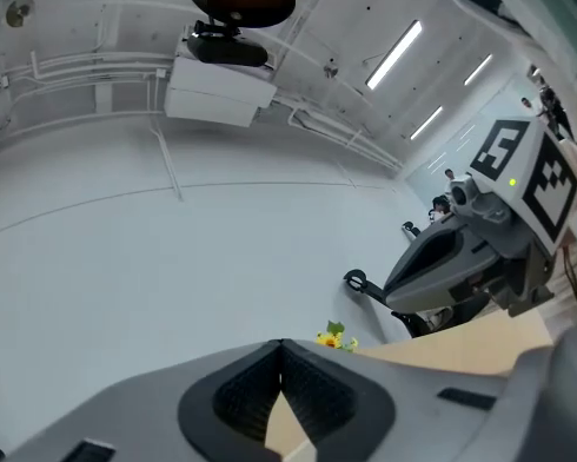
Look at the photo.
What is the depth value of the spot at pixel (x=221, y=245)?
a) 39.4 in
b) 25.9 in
a
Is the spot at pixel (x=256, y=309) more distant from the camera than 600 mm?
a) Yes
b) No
a
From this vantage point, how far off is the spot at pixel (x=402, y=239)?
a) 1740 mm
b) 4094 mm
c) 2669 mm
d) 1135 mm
c
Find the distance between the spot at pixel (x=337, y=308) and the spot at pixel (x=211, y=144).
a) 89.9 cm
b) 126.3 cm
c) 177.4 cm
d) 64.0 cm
c
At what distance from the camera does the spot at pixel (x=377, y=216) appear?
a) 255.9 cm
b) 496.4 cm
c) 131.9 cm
a
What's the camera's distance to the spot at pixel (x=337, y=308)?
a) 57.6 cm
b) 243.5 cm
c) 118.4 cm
c
